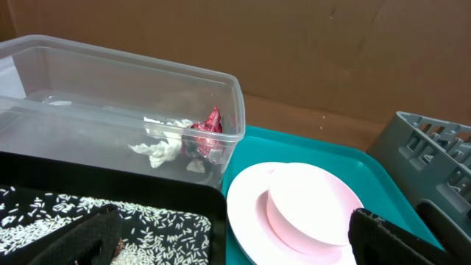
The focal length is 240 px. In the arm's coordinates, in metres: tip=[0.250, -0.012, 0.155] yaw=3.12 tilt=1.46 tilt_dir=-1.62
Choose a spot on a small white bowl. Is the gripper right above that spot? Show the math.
Small white bowl: at (313, 202)
Spot straight below the gripper: below the picture
Offset right in the picture ~ 0.126 m
Offset up in the picture ~ 0.136 m
Picture right, in the arm's axes = (cos(yaw), sin(yaw)) = (cos(3.12), sin(3.12)) = (-1.000, 0.022)
Picture up, in the arm's axes = (-sin(yaw), cos(yaw)) = (-0.022, -1.000)
Move = offset right * picture right + offset up * picture up = 0.126 * (-1.000, 0.022) + 0.136 * (-0.022, -1.000) = (-0.129, -0.133) m
Target = tip + move = (0.250, -0.012) + (-0.129, -0.133) = (0.121, -0.145) m
Length of the move = sqrt((-0.129)**2 + (-0.133)**2) = 0.185 m
Lined up (within 0.02 m)? 0.185 >= 0.02, so no
